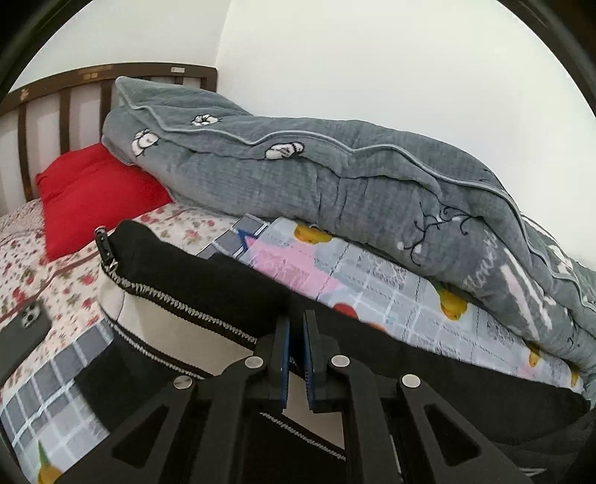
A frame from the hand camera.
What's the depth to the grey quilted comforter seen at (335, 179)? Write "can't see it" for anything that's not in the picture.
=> Around 14.1 inches.
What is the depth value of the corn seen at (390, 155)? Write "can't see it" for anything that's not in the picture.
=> can't see it
